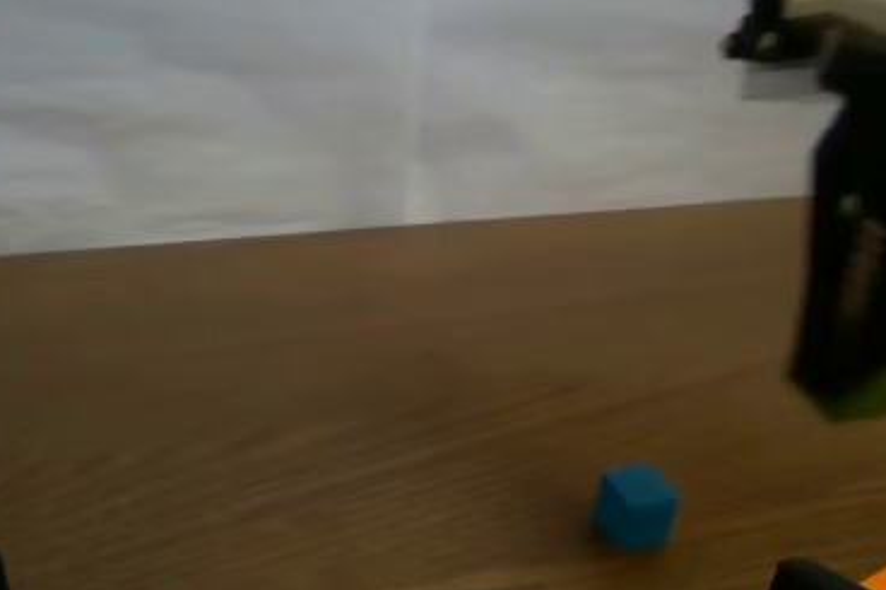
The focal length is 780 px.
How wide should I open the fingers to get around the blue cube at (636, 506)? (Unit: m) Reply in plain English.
0.038 m
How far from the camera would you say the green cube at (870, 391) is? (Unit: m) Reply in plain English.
0.259 m, roughly.
